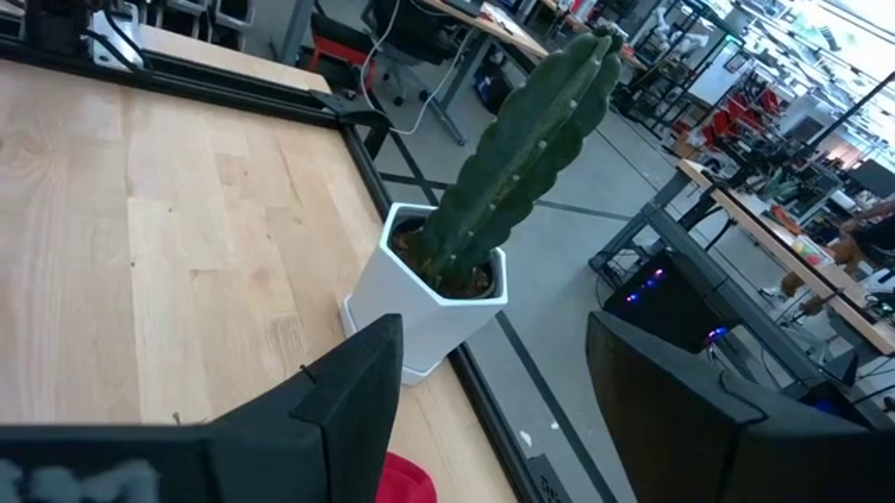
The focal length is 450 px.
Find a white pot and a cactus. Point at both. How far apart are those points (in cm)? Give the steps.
White pot: at (442, 320), depth ≈ 39.4 cm
Cactus: at (551, 113), depth ≈ 32.5 cm
Offset in the image plane ≈ 17.8 cm
Depth offset = 39.4 − 32.5 = 6.9 cm
Total distance = √(offset in the image plane² + depth offset²) = √(17.8² + 6.9²) = 19.1 cm
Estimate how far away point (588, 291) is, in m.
2.701
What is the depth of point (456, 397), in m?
0.492
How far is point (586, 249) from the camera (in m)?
3.109
